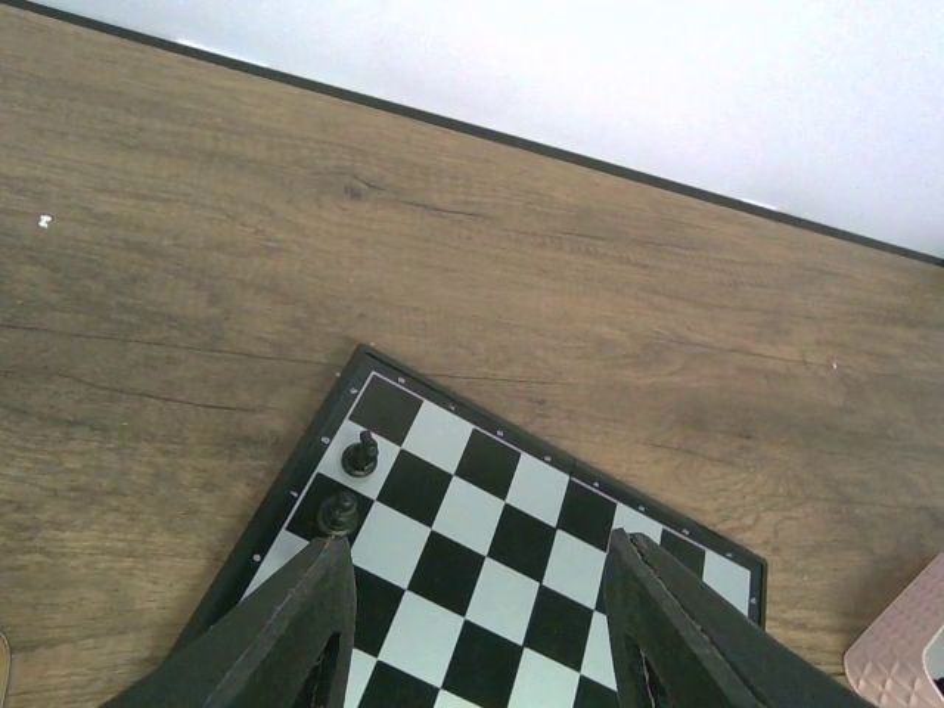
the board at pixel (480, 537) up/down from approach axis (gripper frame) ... down by 137 mm
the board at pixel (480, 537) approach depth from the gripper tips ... 159 mm
